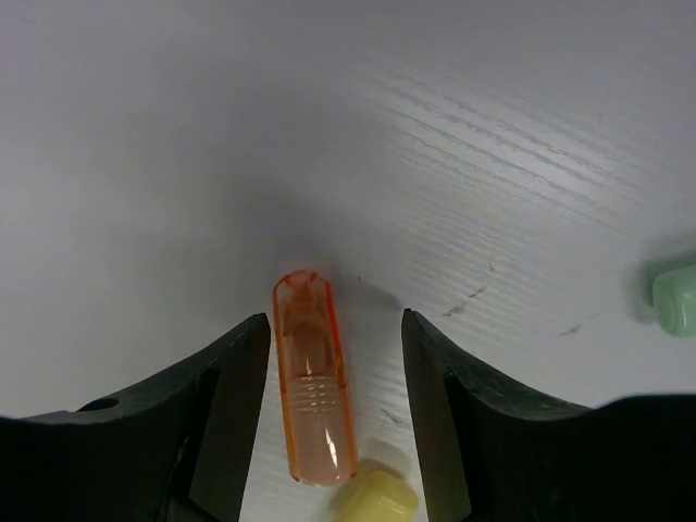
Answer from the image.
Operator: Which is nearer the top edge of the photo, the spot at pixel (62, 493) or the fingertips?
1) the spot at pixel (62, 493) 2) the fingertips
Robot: 2)
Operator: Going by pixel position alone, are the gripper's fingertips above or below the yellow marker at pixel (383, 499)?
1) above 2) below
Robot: 1)
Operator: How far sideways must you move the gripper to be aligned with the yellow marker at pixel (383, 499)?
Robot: Right 1.8 centimeters
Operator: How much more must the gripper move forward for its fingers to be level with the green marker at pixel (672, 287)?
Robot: 0.7 centimeters
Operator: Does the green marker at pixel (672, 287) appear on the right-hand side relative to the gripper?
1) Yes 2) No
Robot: 1)
